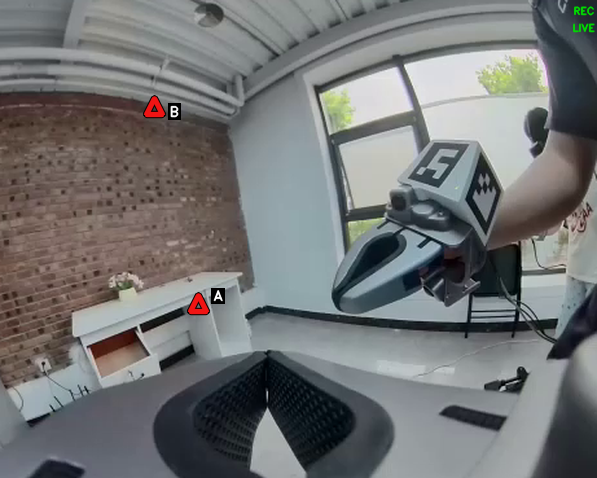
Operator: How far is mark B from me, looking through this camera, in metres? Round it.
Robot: ~1.5 m
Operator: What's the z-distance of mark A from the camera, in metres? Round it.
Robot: ~1.4 m
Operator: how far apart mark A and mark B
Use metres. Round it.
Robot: ~2.0 m
